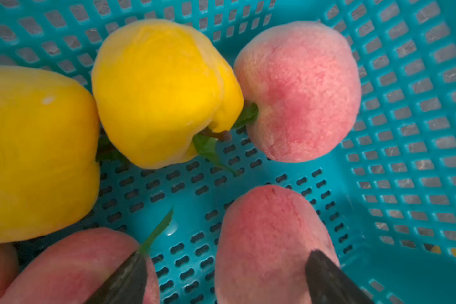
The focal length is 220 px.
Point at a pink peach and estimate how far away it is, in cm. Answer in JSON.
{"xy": [295, 67], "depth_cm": 10.4}
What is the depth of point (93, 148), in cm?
10.3
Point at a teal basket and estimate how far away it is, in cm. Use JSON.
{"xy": [421, 194], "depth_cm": 13.5}
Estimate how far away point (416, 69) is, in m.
0.122
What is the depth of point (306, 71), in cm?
10.4
